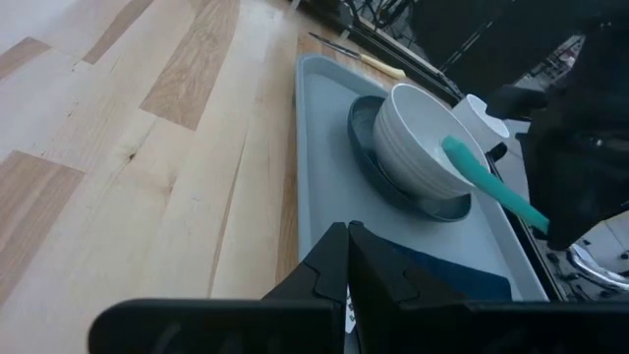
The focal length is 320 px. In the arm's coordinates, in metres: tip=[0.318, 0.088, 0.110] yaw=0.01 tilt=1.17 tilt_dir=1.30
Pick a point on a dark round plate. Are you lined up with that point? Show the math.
Dark round plate: pixel (448, 210)
Going straight down, the gripper lands at: (218, 328)
Offset right in the picture: about 0.243 m
Offset up in the picture: about 0.167 m
Picture right, in the arm's axes = (cos(yaw), sin(yaw)) = (cos(0.01), sin(0.01)) = (1.000, 0.010)
Picture up, in the arm's axes = (-sin(yaw), cos(yaw)) = (-0.010, 1.000)
Move = offset right * picture right + offset up * picture up = 0.243 * (1.000, 0.010) + 0.167 * (-0.010, 1.000) = (0.241, 0.169) m
New position = tip + move = (0.318, 0.088) + (0.241, 0.169) = (0.559, 0.257) m
Length of the move = sqrt(0.241^2 + 0.169^2) = 0.294 m
Lined up (within 0.02 m)? 0.294 >= 0.02, so no
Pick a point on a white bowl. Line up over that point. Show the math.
White bowl: pixel (416, 122)
Going straight down, the gripper lands at: (218, 328)
Offset right in the picture: about 0.194 m
Offset up in the picture: about 0.275 m
Picture right, in the arm's axes = (cos(yaw), sin(yaw)) = (cos(0.01), sin(0.01)) = (1.000, 0.010)
Picture up, in the arm's axes = (-sin(yaw), cos(yaw)) = (-0.010, 1.000)
Move = offset right * picture right + offset up * picture up = 0.194 * (1.000, 0.010) + 0.275 * (-0.010, 1.000) = (0.191, 0.277) m
New position = tip + move = (0.318, 0.088) + (0.191, 0.277) = (0.509, 0.365) m
Length of the move = sqrt(0.191^2 + 0.277^2) = 0.336 m
Lined up to begin with (within 0.02 m)? 0.336 >= 0.02, so no
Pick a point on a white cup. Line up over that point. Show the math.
White cup: pixel (487, 128)
Going straight down, the gripper lands at: (218, 328)
Offset right in the picture: about 0.300 m
Offset up in the picture: about 0.292 m
Picture right, in the arm's axes = (cos(yaw), sin(yaw)) = (cos(0.01), sin(0.01)) = (1.000, 0.010)
Picture up, in the arm's axes = (-sin(yaw), cos(yaw)) = (-0.010, 1.000)
Move = offset right * picture right + offset up * picture up = 0.300 * (1.000, 0.010) + 0.292 * (-0.010, 1.000) = (0.297, 0.295) m
New position = tip + move = (0.318, 0.088) + (0.297, 0.295) = (0.615, 0.383) m
Length of the move = sqrt(0.297^2 + 0.295^2) = 0.419 m
Lined up to begin with (within 0.02 m)? 0.419 >= 0.02, so no
